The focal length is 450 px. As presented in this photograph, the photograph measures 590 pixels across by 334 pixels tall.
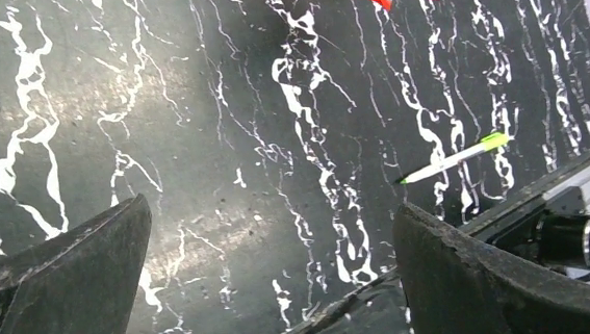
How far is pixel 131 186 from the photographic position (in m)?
0.31

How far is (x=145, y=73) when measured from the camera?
1.035ft

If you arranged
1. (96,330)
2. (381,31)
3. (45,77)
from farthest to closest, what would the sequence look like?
(381,31)
(45,77)
(96,330)

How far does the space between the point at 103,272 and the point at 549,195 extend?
1.925ft

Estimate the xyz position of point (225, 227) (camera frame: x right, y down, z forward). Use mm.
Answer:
(-54, 46, 345)

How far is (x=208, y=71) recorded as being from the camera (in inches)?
13.44

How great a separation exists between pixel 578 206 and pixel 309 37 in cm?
44.5

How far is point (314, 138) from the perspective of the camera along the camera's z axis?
392mm

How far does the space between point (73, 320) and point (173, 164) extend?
237mm

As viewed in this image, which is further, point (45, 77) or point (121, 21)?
point (121, 21)

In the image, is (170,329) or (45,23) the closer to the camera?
(45,23)

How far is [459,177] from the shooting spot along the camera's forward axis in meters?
0.49

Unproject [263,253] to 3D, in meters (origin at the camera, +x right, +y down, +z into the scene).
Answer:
(-0.025, 0.069, 0.361)

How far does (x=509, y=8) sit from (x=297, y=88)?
13.22 inches

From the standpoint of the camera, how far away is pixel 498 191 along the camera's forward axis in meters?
0.53

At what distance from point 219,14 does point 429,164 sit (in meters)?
0.26

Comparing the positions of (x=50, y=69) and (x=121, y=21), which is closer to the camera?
(x=50, y=69)

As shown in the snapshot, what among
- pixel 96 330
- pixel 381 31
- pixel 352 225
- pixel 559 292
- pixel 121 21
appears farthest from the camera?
pixel 381 31

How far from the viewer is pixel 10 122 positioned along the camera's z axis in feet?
0.89

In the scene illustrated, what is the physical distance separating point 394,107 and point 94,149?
279 millimetres

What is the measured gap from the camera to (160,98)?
321mm

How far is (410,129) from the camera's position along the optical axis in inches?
17.89

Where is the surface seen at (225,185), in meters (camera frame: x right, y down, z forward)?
(-0.054, 0.014, 0.346)
